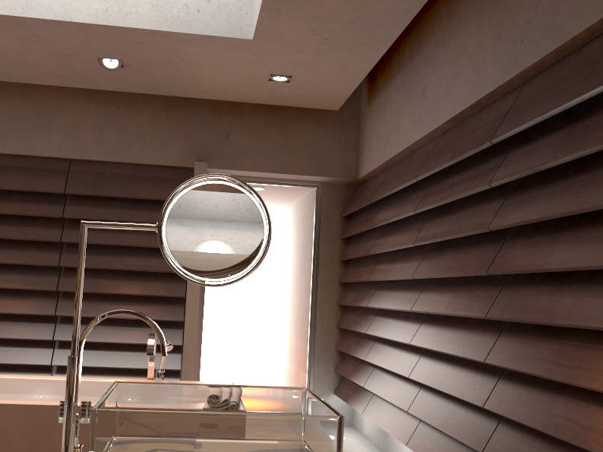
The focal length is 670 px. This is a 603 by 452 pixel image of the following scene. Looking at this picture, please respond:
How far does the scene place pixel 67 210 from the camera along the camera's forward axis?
5.20 meters

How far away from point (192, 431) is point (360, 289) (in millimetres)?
4294

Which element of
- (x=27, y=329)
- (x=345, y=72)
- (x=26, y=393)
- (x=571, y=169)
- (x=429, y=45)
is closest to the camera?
(x=571, y=169)

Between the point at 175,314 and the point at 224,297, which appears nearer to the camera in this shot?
the point at 175,314

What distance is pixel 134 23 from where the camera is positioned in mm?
3891

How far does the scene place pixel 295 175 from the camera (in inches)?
221

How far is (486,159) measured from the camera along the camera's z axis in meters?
3.21

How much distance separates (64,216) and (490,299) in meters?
3.48

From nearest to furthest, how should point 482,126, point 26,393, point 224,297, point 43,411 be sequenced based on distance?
point 43,411, point 482,126, point 26,393, point 224,297

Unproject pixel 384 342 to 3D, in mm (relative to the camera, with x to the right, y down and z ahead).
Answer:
(565, 796, 4585)

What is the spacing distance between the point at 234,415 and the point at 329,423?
0.16m

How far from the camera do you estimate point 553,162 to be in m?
2.44

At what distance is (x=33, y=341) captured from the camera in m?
5.12

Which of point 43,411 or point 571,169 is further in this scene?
point 43,411

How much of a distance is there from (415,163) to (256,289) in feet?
6.83

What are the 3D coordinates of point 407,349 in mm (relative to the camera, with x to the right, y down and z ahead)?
(643, 753, 4101)

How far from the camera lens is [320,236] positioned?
229 inches

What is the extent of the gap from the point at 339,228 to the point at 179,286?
1.48m

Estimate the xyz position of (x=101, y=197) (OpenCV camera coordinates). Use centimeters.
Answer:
(-159, -23, 532)

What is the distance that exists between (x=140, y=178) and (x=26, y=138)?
0.93 m

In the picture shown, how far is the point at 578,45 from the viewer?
2595 millimetres

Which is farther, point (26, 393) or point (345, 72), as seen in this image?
point (345, 72)

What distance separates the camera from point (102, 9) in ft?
12.7
